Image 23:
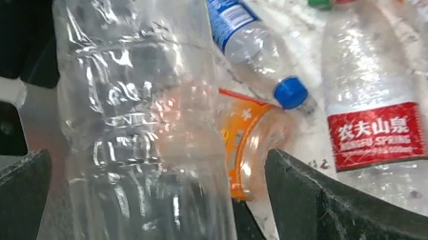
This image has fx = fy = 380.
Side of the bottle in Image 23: right.
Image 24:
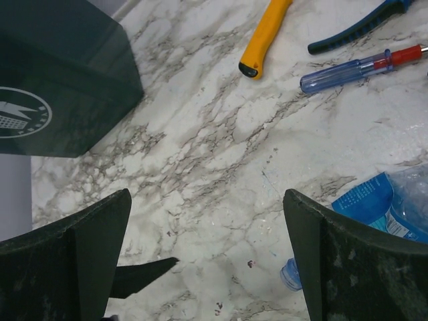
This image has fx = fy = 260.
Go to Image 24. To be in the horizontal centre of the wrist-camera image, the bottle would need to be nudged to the left.
